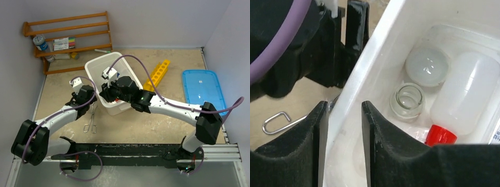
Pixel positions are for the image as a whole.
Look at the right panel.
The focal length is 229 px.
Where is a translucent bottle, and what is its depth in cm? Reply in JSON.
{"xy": [464, 90], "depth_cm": 29.7}
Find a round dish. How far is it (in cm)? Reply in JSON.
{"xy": [426, 64], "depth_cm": 34.1}
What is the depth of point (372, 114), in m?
0.113
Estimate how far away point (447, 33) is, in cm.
37.9
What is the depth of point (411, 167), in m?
0.045
